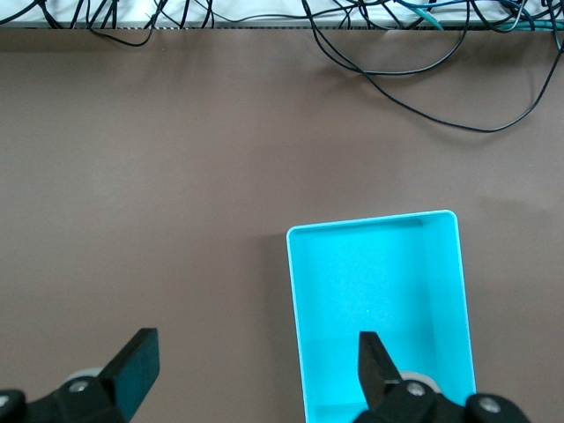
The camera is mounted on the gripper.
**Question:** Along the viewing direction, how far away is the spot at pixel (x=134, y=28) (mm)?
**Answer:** It's about 597 mm away.

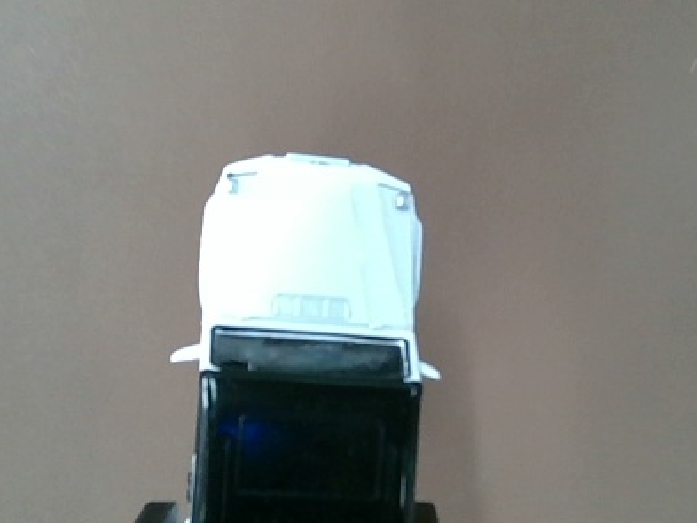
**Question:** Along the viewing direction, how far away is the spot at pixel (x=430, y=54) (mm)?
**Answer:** It's about 285 mm away.

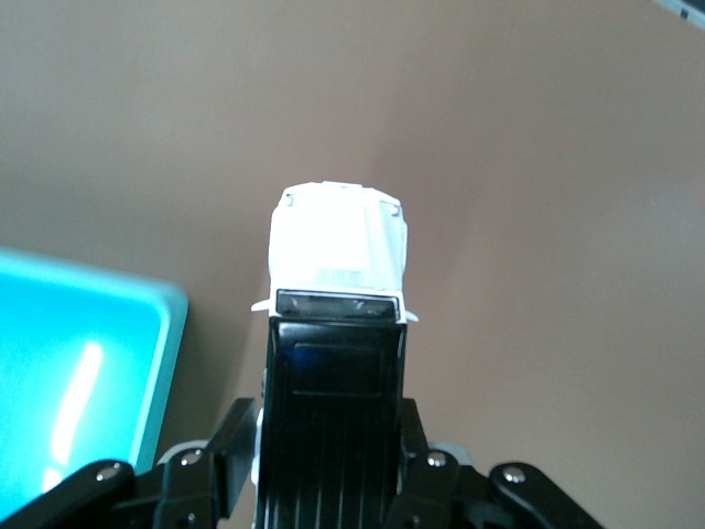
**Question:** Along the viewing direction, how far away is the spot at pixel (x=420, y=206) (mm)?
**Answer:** It's about 341 mm away.

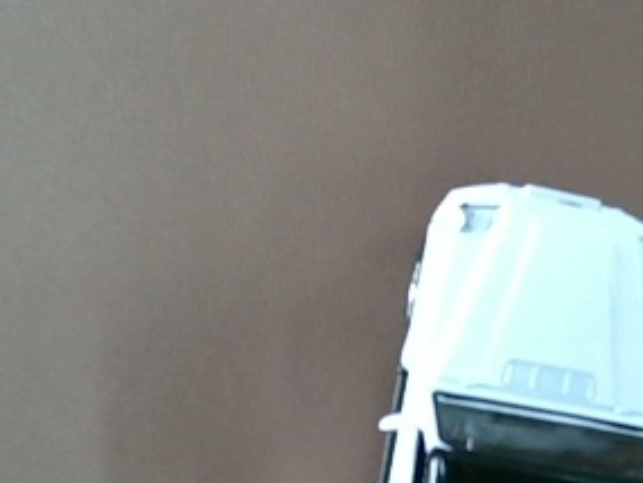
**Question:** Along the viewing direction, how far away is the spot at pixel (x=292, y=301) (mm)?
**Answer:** It's about 186 mm away.

